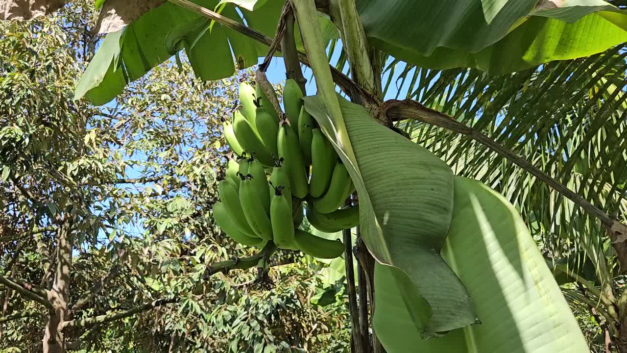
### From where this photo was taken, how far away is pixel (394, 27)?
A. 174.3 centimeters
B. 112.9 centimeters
A

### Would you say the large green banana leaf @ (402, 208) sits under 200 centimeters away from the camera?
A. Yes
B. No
A

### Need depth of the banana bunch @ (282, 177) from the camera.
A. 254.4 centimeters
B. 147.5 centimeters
B

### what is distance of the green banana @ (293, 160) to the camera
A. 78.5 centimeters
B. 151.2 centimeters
B

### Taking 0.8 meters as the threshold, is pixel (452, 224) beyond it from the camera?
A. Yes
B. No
A

